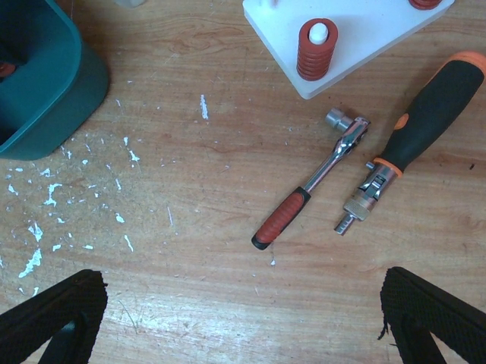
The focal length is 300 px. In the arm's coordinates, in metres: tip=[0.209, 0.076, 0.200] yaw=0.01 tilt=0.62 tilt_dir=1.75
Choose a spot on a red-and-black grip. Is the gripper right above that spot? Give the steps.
Red-and-black grip: at (282, 216)
Spot straight below the gripper: (269, 243)
Gap right in the image ≈ 0.012 m
Gap up in the image ≈ 0.024 m
Image right, in the arm's axes = (cos(yaw), sin(yaw)) = (cos(0.01), sin(0.01)) = (1.000, 0.010)
Image up, in the arm's axes = (-sin(yaw), cos(yaw)) = (-0.010, 1.000)
Move = gap right * image right + gap up * image up = 0.012 * (1.000, 0.010) + 0.024 * (-0.010, 1.000) = (0.012, 0.024) m
New position = tip + move = (0.209, 0.076) + (0.012, 0.024) = (0.221, 0.100) m
Length of the move = sqrt(0.012^2 + 0.024^2) = 0.027 m
Lined up (within 0.02 m)? 0.027 >= 0.02, so no
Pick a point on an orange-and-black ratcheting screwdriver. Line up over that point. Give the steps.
Orange-and-black ratcheting screwdriver: at (425, 114)
Spot straight below the gripper: (269, 243)
Gap right in the image ≈ 0.132 m
Gap up in the image ≈ 0.106 m
Image right, in the arm's axes = (cos(yaw), sin(yaw)) = (cos(0.01), sin(0.01)) = (1.000, 0.010)
Image up, in the arm's axes = (-sin(yaw), cos(yaw)) = (-0.010, 1.000)
Move = gap right * image right + gap up * image up = 0.132 * (1.000, 0.010) + 0.106 * (-0.010, 1.000) = (0.131, 0.107) m
New position = tip + move = (0.209, 0.076) + (0.131, 0.107) = (0.340, 0.183) m
Length of the move = sqrt(0.131^2 + 0.107^2) = 0.169 m
Lined up before moving (within 0.02 m)? 0.169 >= 0.02, so no
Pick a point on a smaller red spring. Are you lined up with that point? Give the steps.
Smaller red spring: at (317, 49)
Spot straight below the gripper: (269, 243)
Gap right in the image ≈ 0.043 m
Gap up in the image ≈ 0.151 m
Image right, in the arm's axes = (cos(yaw), sin(yaw)) = (cos(0.01), sin(0.01)) = (1.000, 0.010)
Image up, in the arm's axes = (-sin(yaw), cos(yaw)) = (-0.010, 1.000)
Move = gap right * image right + gap up * image up = 0.043 * (1.000, 0.010) + 0.151 * (-0.010, 1.000) = (0.041, 0.151) m
New position = tip + move = (0.209, 0.076) + (0.041, 0.151) = (0.250, 0.227) m
Length of the move = sqrt(0.041^2 + 0.151^2) = 0.156 m
Lined up (within 0.02 m)? 0.156 >= 0.02, so no
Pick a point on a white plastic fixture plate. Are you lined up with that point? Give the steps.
White plastic fixture plate: at (372, 30)
Spot straight below the gripper: (269, 243)
Gap right in the image ≈ 0.101 m
Gap up in the image ≈ 0.195 m
Image right, in the arm's axes = (cos(yaw), sin(yaw)) = (cos(0.01), sin(0.01)) = (1.000, 0.010)
Image up, in the arm's axes = (-sin(yaw), cos(yaw)) = (-0.010, 1.000)
Move = gap right * image right + gap up * image up = 0.101 * (1.000, 0.010) + 0.195 * (-0.010, 1.000) = (0.099, 0.196) m
New position = tip + move = (0.209, 0.076) + (0.099, 0.196) = (0.308, 0.272) m
Length of the move = sqrt(0.099^2 + 0.196^2) = 0.220 m
Lined up (within 0.02 m)? 0.220 >= 0.02, so no
